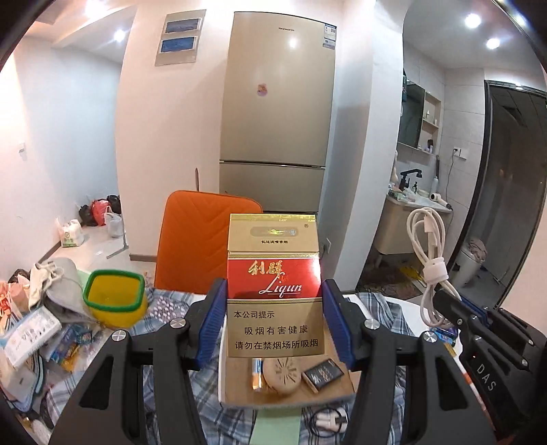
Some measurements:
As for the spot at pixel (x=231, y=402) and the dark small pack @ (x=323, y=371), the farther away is the dark small pack @ (x=323, y=371).
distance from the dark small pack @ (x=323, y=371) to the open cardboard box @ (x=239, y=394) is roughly 0.148 m
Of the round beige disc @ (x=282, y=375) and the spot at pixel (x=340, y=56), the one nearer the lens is the round beige disc @ (x=282, y=375).
